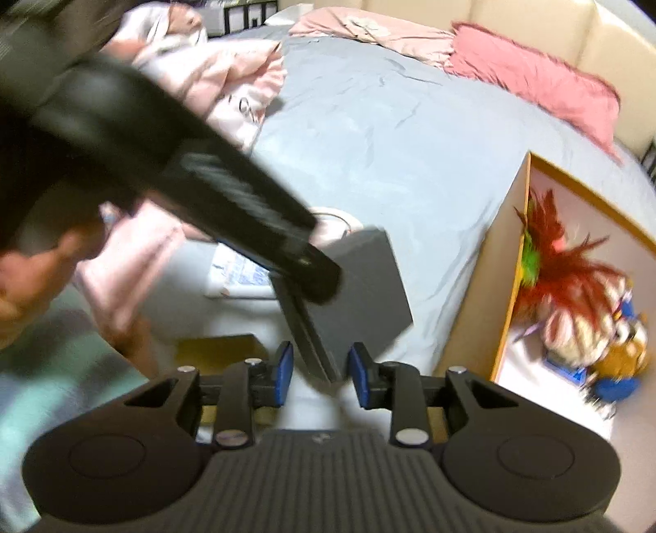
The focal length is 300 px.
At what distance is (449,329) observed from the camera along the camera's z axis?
24.5 cm

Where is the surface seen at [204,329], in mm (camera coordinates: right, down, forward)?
(-100, 47, 243)

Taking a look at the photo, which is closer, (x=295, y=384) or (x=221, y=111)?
(x=295, y=384)

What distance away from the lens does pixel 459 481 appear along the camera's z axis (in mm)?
40

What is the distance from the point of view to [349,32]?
2.806ft

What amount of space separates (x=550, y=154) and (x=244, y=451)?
2.319 ft

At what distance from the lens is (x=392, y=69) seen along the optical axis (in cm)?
67.9

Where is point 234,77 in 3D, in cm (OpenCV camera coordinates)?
(-11.8, -25.8, 33.7)

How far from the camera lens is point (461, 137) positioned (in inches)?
18.17

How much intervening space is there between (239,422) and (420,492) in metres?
0.04

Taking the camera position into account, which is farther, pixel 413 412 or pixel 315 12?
pixel 315 12

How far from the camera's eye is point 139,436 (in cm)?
4.9

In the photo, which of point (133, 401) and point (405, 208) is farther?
point (405, 208)

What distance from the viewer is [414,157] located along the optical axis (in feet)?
1.32

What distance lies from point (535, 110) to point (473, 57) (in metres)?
0.26

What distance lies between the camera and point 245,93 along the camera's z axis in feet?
1.19

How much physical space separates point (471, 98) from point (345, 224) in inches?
22.93

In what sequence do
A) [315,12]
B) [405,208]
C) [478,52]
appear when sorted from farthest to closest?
1. [315,12]
2. [478,52]
3. [405,208]

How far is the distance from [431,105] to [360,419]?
1.932 feet

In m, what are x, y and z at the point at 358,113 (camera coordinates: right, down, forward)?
(0.061, -0.275, 0.483)

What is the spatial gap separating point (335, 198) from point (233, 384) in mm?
287

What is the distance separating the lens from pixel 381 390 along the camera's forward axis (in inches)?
3.61

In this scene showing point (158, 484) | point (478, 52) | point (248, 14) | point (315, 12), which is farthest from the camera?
point (248, 14)
